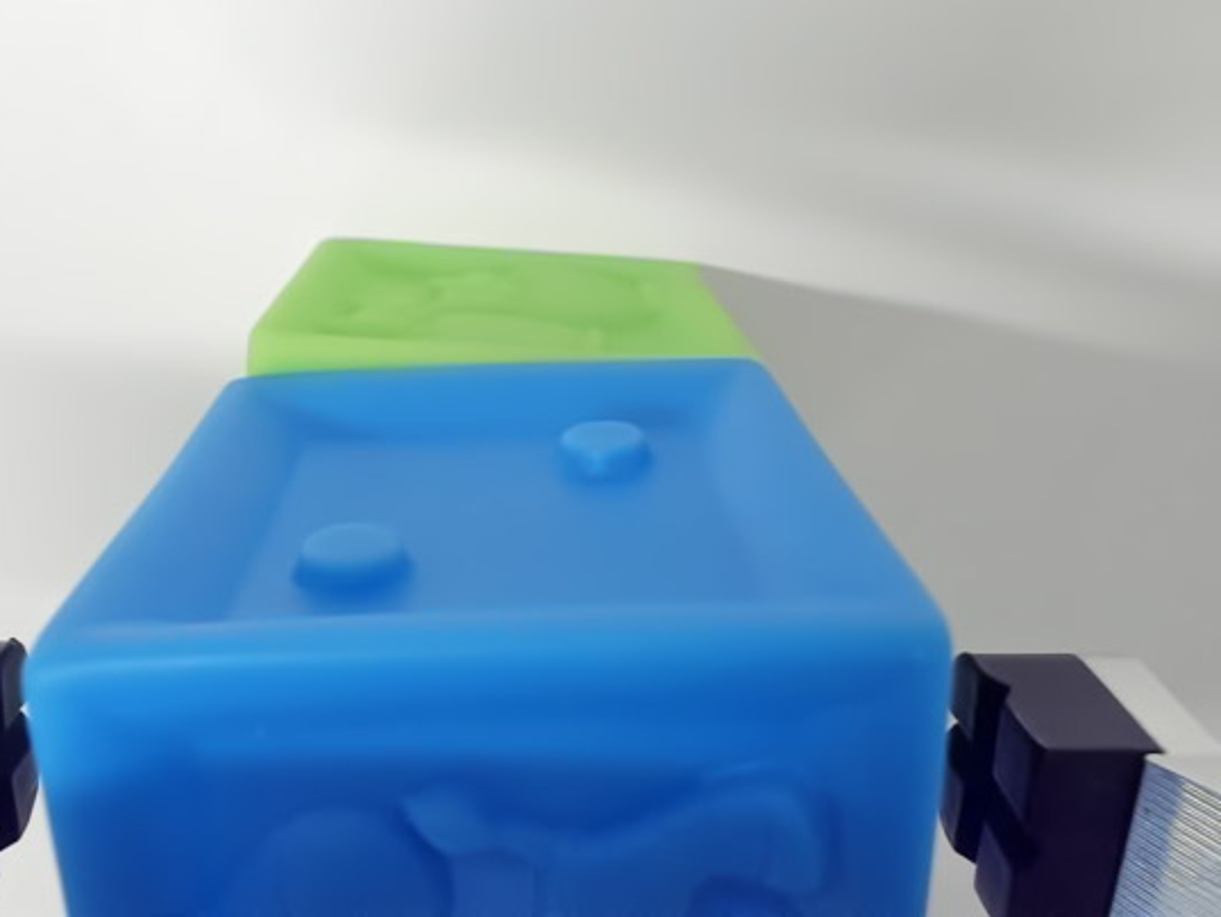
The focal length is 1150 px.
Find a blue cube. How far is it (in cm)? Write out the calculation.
Position in the image: (518, 638)
Endpoints: (44, 637), (945, 637)
Apparent span = 945 − 44 = 901 px
Real span ≈ 5.3 cm
Distance from the camera = focal length × real span ÷ apparent span = 1150 × 5.3 ÷ 901 = 6.8 cm
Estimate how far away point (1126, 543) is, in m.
0.170
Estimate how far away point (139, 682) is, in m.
0.067
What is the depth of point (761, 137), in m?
0.154
